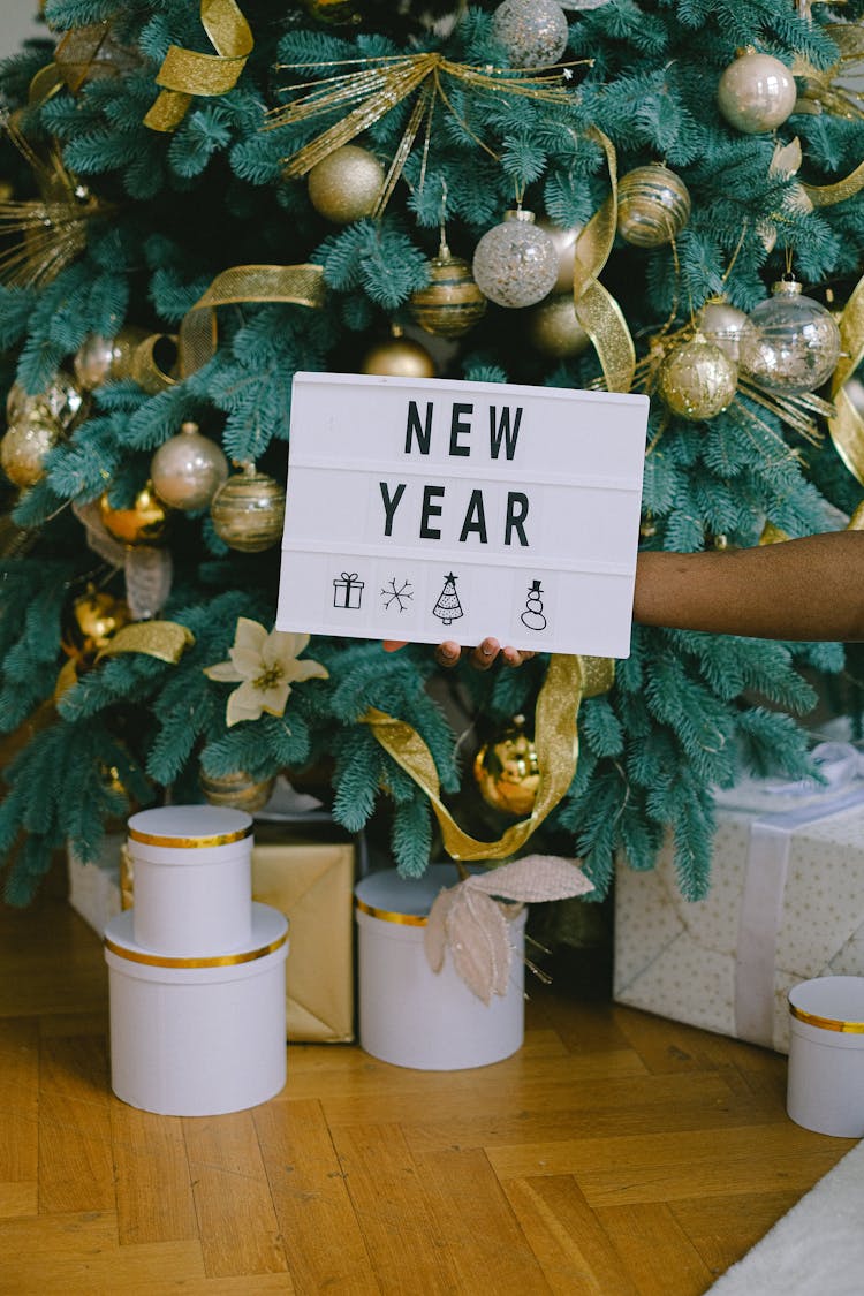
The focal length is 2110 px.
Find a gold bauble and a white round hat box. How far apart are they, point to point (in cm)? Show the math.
Gold bauble: at (188, 469), depth ≈ 201.1 cm
White round hat box: at (198, 1020), depth ≈ 202.7 cm
Offset in the image plane ≈ 52.7 cm
Depth offset = 202.7 - 201.1 = 1.6 cm
Straight-line distance = √(offset in the image plane² + depth offset²) = √(52.7² + 1.6²) = 52.7 cm
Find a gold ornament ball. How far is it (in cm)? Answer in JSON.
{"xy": [249, 510], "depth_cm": 198.2}
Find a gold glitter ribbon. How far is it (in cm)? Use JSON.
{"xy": [593, 290], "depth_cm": 194.4}
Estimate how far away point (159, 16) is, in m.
1.964
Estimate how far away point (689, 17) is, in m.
1.942
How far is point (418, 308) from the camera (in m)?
1.962
